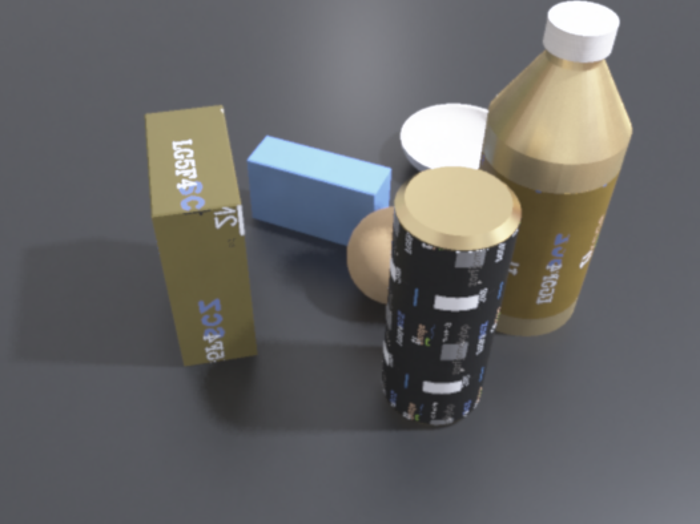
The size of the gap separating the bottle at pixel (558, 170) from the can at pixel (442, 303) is 3 cm.
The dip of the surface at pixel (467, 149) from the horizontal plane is 0°.
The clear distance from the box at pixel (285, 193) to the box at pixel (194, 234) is 3 cm.
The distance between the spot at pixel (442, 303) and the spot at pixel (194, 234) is 12 cm.
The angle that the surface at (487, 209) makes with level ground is 0°.
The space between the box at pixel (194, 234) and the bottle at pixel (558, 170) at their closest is 12 cm.
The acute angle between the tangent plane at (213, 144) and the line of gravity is 90°.
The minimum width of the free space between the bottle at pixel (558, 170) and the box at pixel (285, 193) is 6 cm.
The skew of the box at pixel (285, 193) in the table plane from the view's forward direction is 68°.
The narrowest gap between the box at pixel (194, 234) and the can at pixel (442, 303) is 7 cm.
